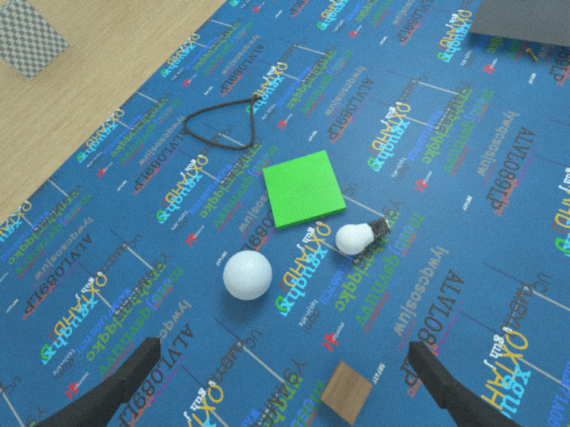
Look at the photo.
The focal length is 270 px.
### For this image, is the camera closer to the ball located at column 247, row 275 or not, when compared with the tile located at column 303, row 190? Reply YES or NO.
YES

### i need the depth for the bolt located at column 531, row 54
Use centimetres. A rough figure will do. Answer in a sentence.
Looking through the camera, the bolt located at column 531, row 54 is about 30 centimetres away.

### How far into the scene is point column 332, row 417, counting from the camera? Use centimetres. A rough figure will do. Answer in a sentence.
From where the picture was taken, point column 332, row 417 is about 21 centimetres away.

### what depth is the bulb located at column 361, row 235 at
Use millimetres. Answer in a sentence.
The distance from the camera to the bulb located at column 361, row 235 is 233 millimetres.

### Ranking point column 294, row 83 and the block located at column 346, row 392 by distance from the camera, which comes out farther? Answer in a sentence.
In this photo, of point column 294, row 83 and the block located at column 346, row 392, the more distant one is point column 294, row 83.

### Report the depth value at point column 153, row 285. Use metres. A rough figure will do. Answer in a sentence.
Seen from the camera, point column 153, row 285 lies at a depth of 0.28 metres.

